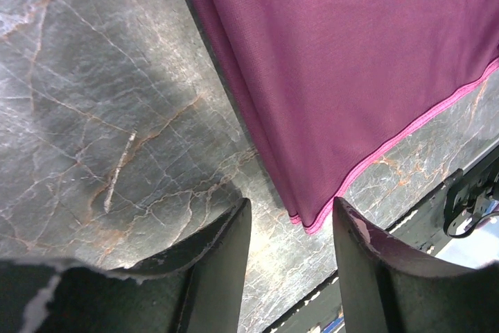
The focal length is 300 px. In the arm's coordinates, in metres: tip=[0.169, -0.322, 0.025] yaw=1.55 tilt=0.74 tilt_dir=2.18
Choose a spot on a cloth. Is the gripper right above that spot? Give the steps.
Cloth: at (344, 69)
Spot straight below the gripper: (276, 194)
Error right in the image: about 0.044 m
Error up in the image: about 0.059 m
Image right, in the arm's axes = (cos(yaw), sin(yaw)) = (cos(1.55), sin(1.55)) = (0.021, 1.000)
Image up, in the arm's axes = (-sin(yaw), cos(yaw)) = (-1.000, 0.021)
Move = error right * image right + error up * image up = 0.044 * (0.021, 1.000) + 0.059 * (-1.000, 0.021) = (-0.058, 0.045) m
Goal = tip + move = (0.169, -0.322) + (-0.058, 0.045) = (0.111, -0.277) m
Distance to move = sqrt((-0.058)^2 + 0.045^2) = 0.073 m
Lined up (within 0.02 m)? 0.073 >= 0.02, so no
